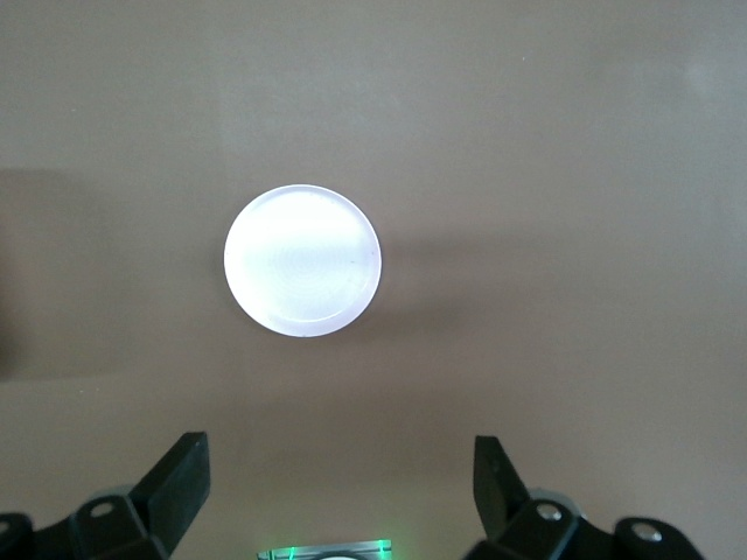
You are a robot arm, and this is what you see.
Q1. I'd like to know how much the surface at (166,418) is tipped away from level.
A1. 0 degrees.

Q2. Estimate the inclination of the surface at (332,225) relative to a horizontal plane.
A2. 2 degrees.

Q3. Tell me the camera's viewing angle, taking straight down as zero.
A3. 14 degrees.

